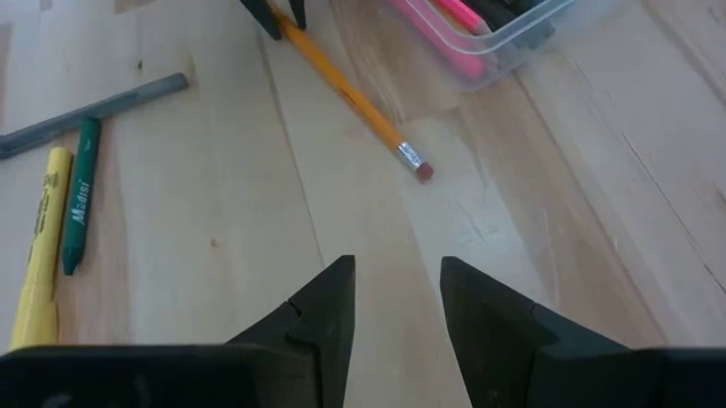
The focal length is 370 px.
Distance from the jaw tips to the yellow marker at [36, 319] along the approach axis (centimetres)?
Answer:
4.5 cm
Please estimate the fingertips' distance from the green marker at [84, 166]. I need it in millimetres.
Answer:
190 mm
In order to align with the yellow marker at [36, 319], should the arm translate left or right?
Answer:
left
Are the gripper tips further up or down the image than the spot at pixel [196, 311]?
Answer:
up
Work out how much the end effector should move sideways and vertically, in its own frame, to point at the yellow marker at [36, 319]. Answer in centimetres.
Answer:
left by 16.4 cm; down by 5.3 cm
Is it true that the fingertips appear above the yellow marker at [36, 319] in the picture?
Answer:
yes
